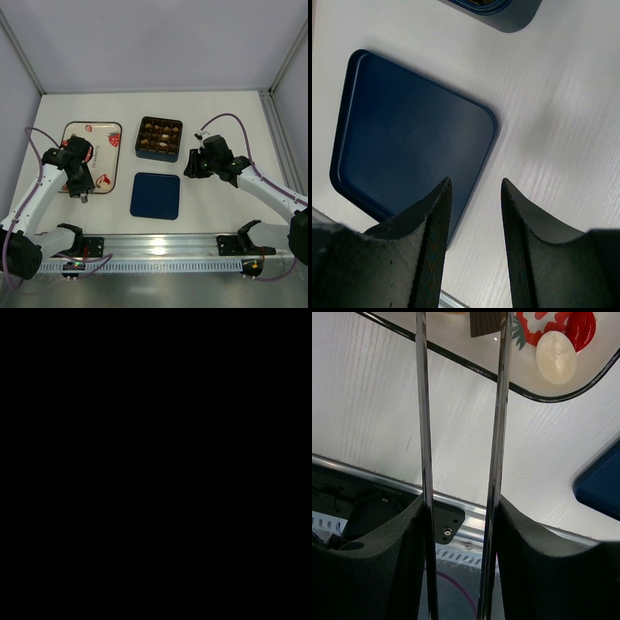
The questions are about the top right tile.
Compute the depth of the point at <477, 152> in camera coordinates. Roughly 0.243 m.
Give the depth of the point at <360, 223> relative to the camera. Roughly 0.346 m.
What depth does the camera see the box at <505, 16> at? Roughly 0.168 m.
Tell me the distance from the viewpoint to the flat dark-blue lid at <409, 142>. Roughly 0.278 m.
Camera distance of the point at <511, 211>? Roughly 0.096 m.
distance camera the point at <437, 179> Roughly 0.272 m.
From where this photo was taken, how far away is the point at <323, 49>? Roughly 0.306 m.
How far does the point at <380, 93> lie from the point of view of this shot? Roughly 0.282 m.
